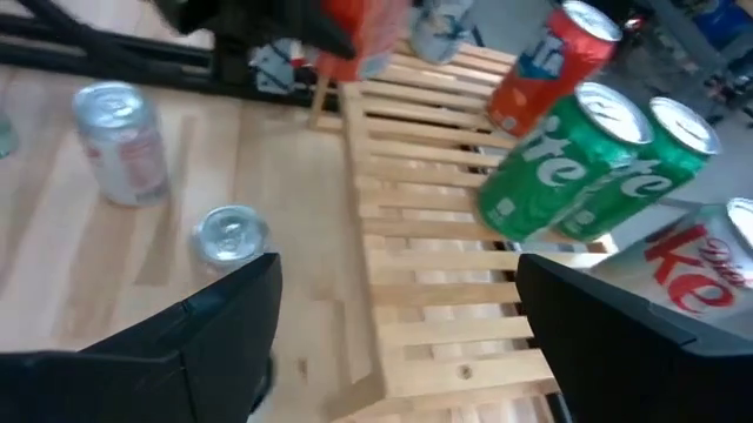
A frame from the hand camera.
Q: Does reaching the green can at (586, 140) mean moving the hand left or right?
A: It's right for the green can at (586, 140).
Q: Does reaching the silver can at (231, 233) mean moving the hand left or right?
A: It's left for the silver can at (231, 233).
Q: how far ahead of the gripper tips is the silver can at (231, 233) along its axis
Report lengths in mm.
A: 176 millimetres from the fingertips.
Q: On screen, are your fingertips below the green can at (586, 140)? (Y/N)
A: Y.
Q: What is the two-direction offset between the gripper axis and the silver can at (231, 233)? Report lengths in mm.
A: It's 122 millimetres to the left and 67 millimetres down.
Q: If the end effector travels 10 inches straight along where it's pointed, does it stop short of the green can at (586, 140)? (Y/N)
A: N.
